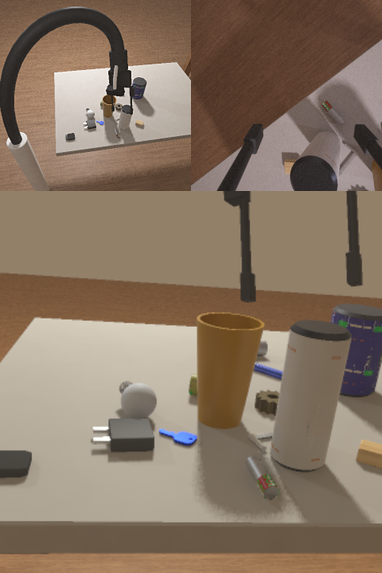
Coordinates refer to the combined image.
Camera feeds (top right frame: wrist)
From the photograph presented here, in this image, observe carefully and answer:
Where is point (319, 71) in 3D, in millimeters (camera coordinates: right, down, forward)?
(218, -159, 950)

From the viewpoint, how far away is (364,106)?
0.256 meters

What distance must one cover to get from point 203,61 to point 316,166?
1.447m

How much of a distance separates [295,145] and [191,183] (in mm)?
1520

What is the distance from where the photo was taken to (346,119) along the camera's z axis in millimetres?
267

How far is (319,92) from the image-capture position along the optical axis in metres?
0.287

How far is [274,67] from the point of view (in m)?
1.077

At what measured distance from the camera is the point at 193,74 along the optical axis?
138.1 cm

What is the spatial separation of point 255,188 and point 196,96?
126.3 centimetres

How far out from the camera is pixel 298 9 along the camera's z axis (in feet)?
3.320

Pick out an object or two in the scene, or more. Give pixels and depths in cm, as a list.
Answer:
- battery (333, 113): 26.3 cm
- can (318, 165): 15.4 cm
- hex key (349, 159): 25.9 cm

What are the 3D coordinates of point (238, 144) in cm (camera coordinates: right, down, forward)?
(-36.9, 38.2, 118.6)

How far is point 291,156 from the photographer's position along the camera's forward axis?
30.8cm

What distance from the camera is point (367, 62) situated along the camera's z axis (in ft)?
0.836

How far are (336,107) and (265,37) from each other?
97.7cm
